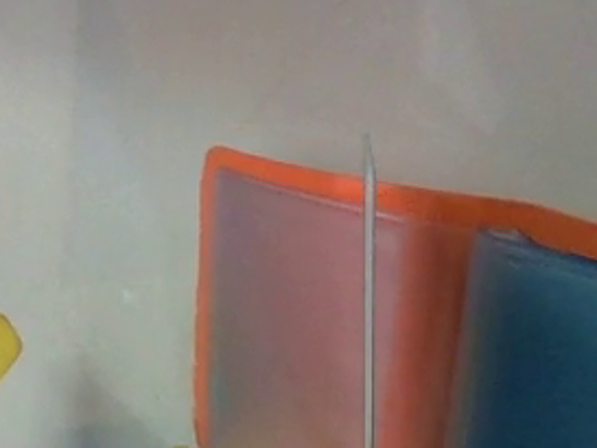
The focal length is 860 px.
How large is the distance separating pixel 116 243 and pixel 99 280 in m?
0.019

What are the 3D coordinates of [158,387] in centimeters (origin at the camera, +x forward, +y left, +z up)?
(24.2, 3.8, -4.6)

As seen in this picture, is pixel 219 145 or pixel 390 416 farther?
pixel 219 145

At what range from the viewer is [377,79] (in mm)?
160

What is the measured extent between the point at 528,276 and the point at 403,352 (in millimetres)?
34

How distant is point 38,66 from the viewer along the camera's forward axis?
330 millimetres

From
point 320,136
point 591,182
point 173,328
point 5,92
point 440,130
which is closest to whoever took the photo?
point 591,182

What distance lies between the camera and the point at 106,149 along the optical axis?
27.3 cm

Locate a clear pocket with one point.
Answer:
[285,335]

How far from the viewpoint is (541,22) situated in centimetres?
12.7

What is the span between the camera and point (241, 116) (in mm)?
203

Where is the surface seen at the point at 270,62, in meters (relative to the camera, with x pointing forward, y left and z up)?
(0.192, 0.006, 0.036)

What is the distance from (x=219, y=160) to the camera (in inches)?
8.28

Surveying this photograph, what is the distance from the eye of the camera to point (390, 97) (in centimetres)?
15.7

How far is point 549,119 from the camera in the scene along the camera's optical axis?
12.6 centimetres

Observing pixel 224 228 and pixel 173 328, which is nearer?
pixel 224 228

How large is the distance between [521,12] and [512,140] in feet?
0.065
